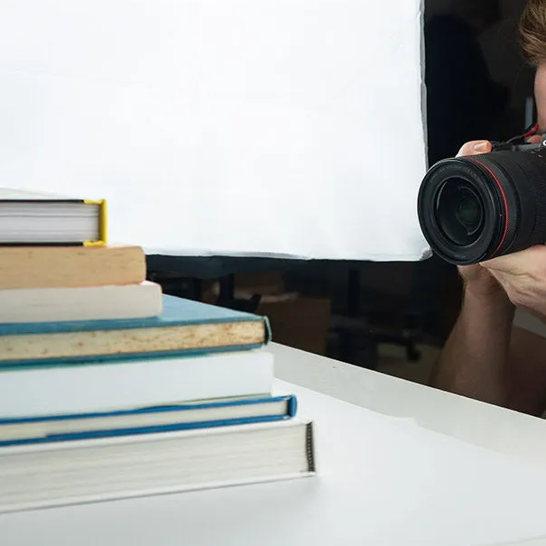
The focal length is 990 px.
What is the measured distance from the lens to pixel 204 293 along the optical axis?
4.83ft

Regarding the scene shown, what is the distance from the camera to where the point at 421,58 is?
4.55 ft

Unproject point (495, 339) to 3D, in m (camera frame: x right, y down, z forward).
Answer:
(0.29, 0.09, 1.31)

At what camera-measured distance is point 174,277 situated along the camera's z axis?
4.79ft

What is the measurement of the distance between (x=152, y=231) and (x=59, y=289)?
0.93 meters

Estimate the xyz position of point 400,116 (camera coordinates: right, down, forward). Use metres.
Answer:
(0.18, -0.22, 1.40)

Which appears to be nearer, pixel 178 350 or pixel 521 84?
pixel 178 350

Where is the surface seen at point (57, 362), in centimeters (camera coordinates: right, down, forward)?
(-11, 4, 49)

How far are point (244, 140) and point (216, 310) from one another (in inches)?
35.4

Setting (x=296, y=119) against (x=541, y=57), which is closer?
(x=541, y=57)

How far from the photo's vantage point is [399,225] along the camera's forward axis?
1426mm

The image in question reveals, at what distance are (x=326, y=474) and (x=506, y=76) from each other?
84 cm

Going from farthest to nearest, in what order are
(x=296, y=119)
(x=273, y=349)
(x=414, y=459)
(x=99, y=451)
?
1. (x=296, y=119)
2. (x=273, y=349)
3. (x=414, y=459)
4. (x=99, y=451)

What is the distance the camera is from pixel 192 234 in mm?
1447

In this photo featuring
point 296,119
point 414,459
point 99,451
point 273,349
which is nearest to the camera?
point 99,451

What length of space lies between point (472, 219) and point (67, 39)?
667 mm

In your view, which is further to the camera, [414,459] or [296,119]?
[296,119]

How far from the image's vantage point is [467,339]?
132cm

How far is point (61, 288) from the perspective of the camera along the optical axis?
1.66 feet

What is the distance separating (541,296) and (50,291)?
0.71 meters

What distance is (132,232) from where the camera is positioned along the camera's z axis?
4.66ft

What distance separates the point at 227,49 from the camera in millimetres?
1426

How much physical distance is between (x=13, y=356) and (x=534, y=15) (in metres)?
0.92
